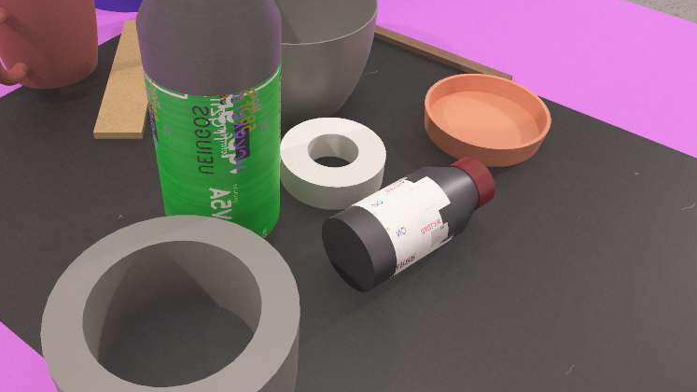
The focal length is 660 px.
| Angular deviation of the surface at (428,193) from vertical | 76° |
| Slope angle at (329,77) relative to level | 84° |
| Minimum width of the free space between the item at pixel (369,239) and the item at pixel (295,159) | 1.7 cm |
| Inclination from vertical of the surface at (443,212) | 42° |
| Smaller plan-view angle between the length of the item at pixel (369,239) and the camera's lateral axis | 40° |
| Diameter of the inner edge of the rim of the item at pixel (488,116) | 7.9 cm |
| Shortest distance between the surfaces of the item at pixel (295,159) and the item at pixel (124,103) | 9.5 cm |
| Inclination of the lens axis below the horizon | 44° |
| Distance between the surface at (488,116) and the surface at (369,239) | 18.4 cm |
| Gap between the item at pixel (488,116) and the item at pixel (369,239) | 3.1 cm |
